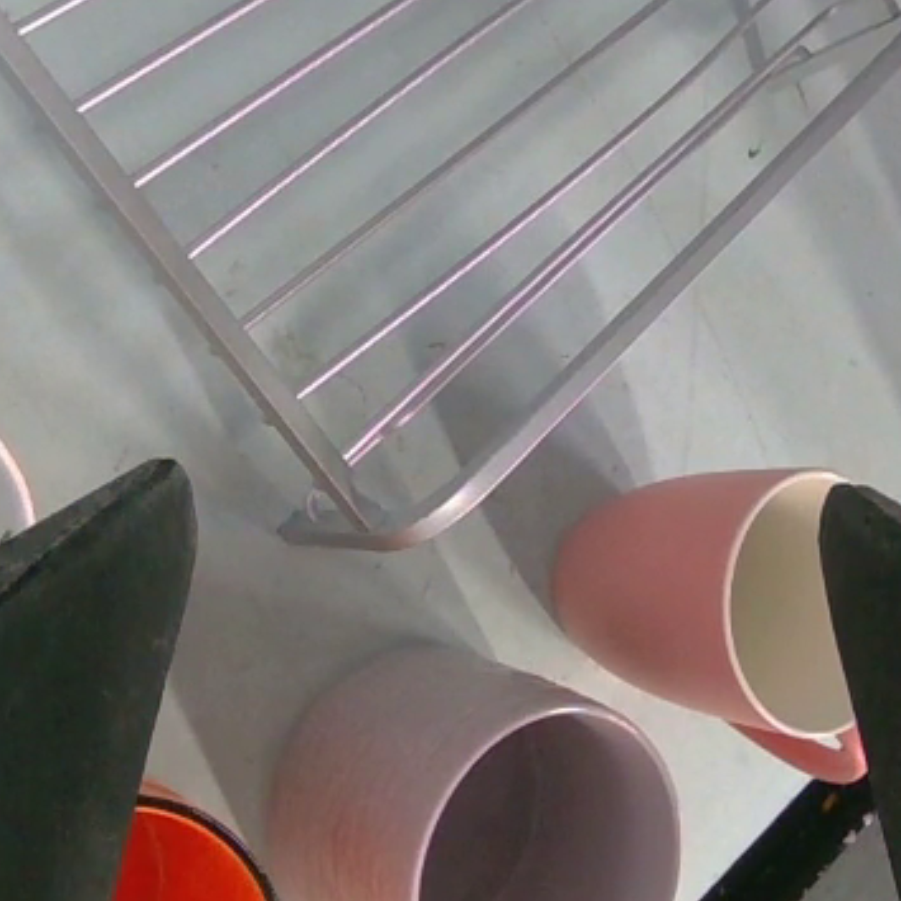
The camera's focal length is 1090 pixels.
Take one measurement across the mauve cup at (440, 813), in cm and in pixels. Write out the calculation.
True span ~ 12.5 cm
Opposite edges: (265, 813), (678, 813)
Span in pixels = 678 - 265 = 413 px
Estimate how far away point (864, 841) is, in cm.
47.8
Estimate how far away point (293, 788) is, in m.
0.33
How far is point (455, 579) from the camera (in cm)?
38.2
